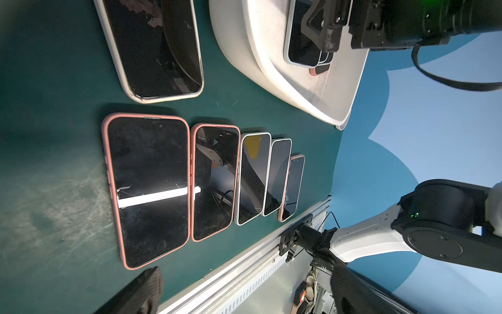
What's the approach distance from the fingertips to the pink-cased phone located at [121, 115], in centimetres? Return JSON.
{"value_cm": 9}
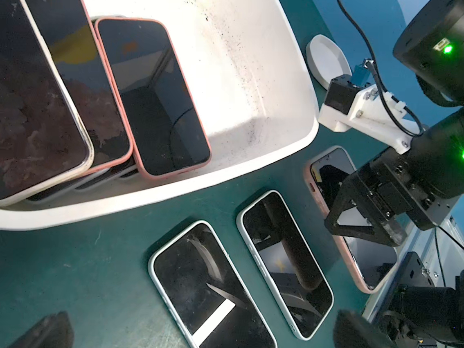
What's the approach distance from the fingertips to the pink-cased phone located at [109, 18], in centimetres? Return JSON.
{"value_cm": 22}
